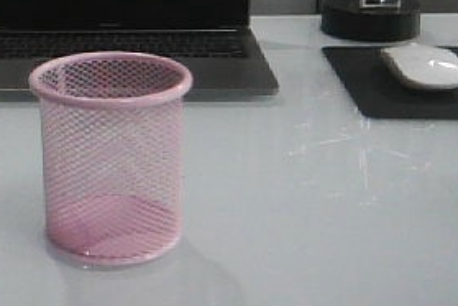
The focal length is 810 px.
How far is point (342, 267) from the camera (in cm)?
45.4
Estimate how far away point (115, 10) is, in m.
0.884
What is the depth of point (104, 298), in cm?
42.6
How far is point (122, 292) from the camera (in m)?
0.432
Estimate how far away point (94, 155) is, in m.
0.424
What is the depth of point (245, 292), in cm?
43.3
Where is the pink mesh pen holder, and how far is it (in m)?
(112, 117), 0.413 m
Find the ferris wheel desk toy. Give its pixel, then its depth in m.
(370, 7), 0.875 m
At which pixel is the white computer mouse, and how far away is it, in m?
(414, 64), 0.706 m
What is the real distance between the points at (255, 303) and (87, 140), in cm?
12.1
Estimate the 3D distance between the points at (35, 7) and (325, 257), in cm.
52.3
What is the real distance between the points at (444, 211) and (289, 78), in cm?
28.1
